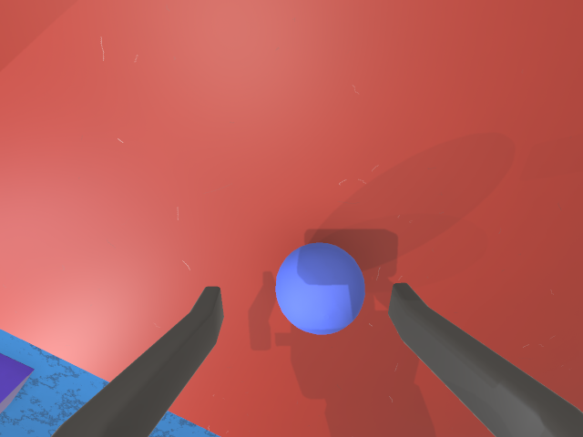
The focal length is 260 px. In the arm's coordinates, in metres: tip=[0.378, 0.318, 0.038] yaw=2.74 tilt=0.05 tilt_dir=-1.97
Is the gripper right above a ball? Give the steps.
Ball: pixel (320, 289)
Going straight down, the gripper lands at: (296, 222)
Offset right in the image ≈ 0.012 m
Offset up in the image ≈ -0.022 m
Image right, in the arm's axes = (cos(yaw), sin(yaw)) = (cos(2.74), sin(2.74)) = (-0.920, 0.391)
Image up, in the arm's axes = (-sin(yaw), cos(yaw)) = (-0.391, -0.920)
Move = offset right × image right + offset up × image up = 0.012 × (-0.920, 0.391) + (-0.022) × (-0.391, -0.920) = (-0.002, 0.025) m
New position = tip + move = (0.378, 0.318) + (-0.002, 0.025) = (0.376, 0.343) m
Length of the move = √((-0.002)² + 0.025²) = 0.025 m
Lined up (within 0.02 m)? 0.025 ≥ 0.02, so no
